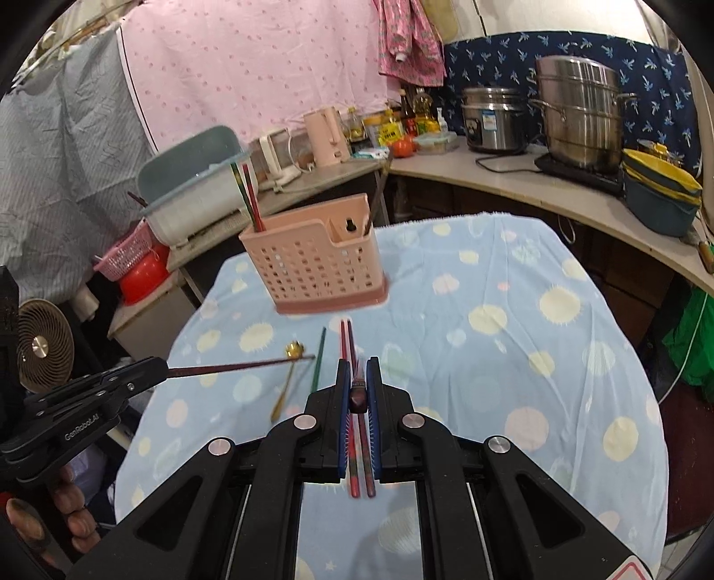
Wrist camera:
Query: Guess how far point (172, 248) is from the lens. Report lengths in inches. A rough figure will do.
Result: 30
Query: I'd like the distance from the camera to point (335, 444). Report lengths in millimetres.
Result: 67
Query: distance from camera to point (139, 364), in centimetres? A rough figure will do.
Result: 14
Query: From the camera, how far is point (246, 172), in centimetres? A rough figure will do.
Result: 38
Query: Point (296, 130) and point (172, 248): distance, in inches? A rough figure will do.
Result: 28
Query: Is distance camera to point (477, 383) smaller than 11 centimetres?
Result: no
